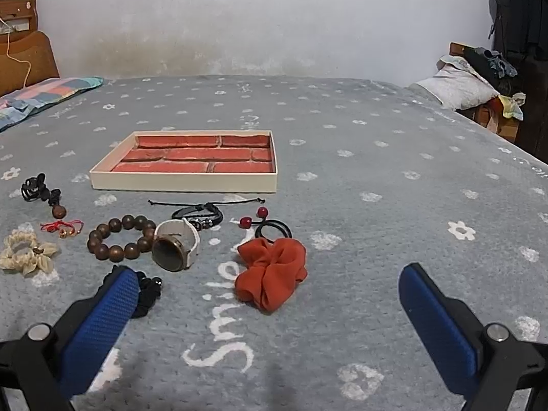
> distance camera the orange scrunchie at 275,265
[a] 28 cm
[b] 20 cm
a
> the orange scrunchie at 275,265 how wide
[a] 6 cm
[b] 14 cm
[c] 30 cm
a
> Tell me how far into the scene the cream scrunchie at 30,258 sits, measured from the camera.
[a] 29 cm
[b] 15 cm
a
